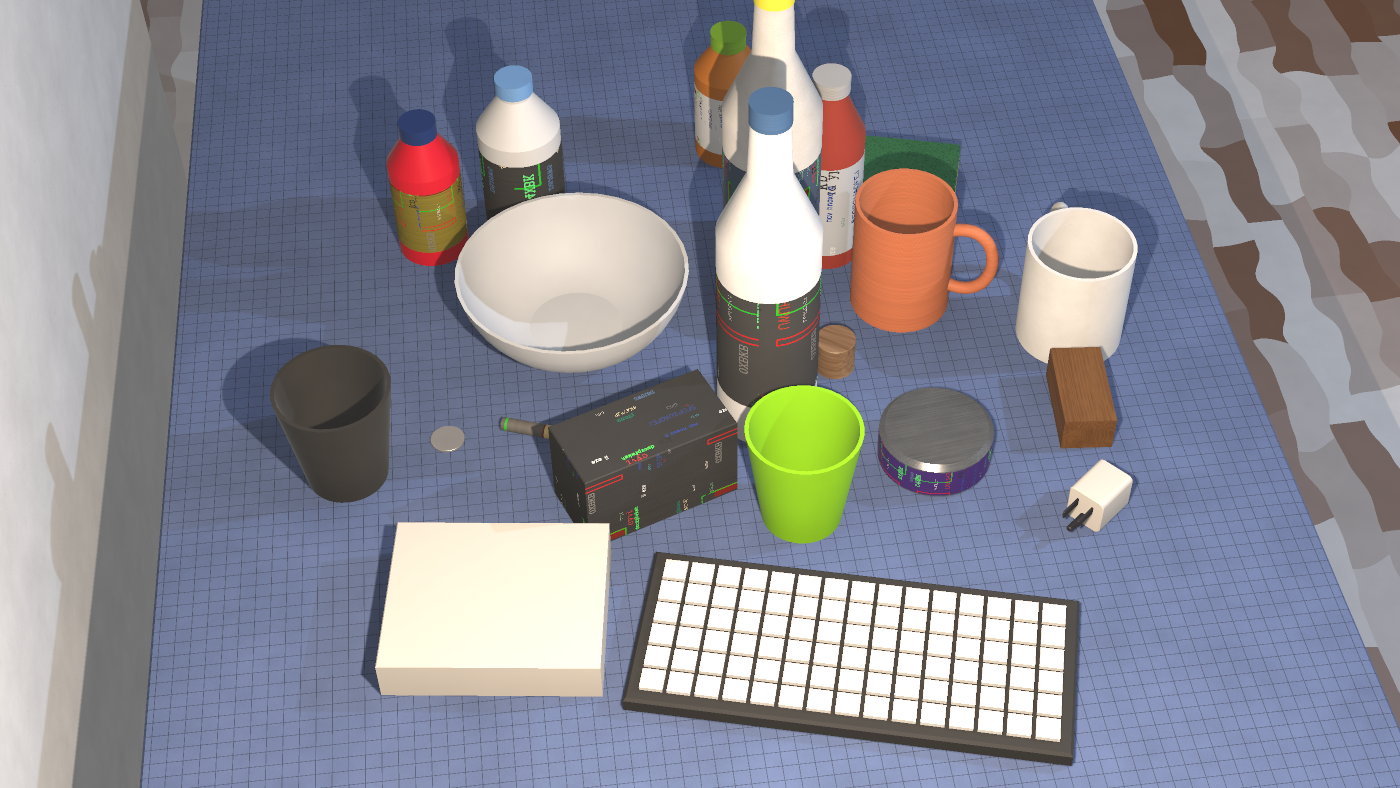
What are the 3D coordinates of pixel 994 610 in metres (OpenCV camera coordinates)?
(0.204, 0.150, 1.412)

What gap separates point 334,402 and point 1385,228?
5.290 feet

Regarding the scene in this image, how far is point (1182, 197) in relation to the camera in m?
2.668

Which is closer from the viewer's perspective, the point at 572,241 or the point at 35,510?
the point at 35,510

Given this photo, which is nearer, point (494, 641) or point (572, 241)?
point (494, 641)

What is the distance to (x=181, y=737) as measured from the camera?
137.0cm

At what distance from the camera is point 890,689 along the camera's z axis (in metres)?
1.368

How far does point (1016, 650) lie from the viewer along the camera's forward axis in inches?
54.67

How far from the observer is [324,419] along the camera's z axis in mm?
1526

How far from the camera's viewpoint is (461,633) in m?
1.384

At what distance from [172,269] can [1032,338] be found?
0.955 m

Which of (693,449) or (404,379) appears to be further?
(404,379)

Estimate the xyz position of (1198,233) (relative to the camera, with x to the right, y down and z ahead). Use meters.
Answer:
(0.642, -0.207, 2.621)

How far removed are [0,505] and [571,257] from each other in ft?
1.646

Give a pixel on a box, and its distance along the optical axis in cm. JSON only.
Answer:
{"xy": [496, 610], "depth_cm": 139.6}

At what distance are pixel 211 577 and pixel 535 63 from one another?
62.6cm

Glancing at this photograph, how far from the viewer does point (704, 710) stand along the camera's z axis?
136.4 centimetres

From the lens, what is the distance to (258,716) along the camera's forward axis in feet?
4.530
